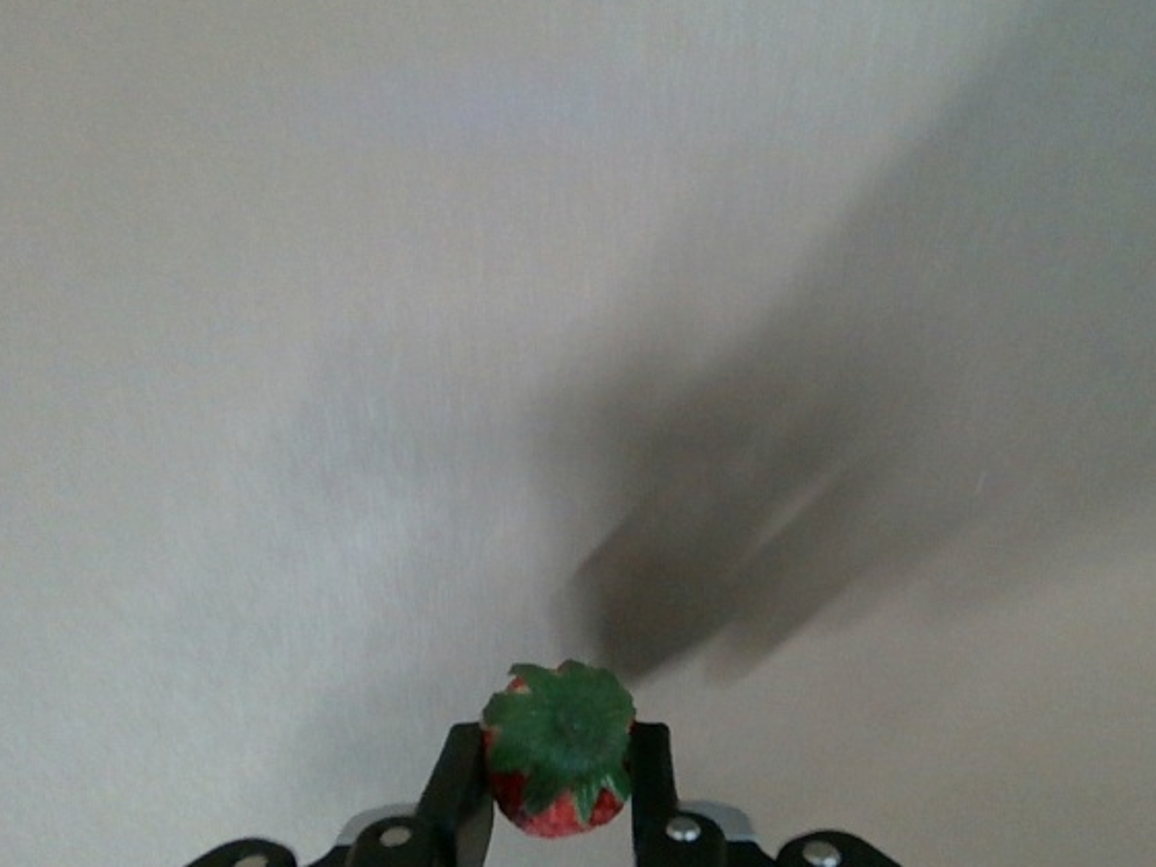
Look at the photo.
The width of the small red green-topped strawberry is 2.5 centimeters.
